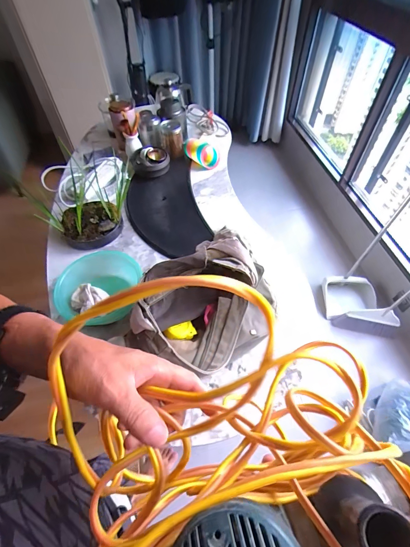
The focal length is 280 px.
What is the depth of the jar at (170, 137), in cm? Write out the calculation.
Edges: (170, 119), (173, 159)
Actual size: about 16.3 cm
Apparent size = sqrt((173 - 170)^2 + (159 - 119)^2) = 40 px
Depth = focal length * actual size / apparent size = 280 * 16.3 / 40 = 114.1 cm
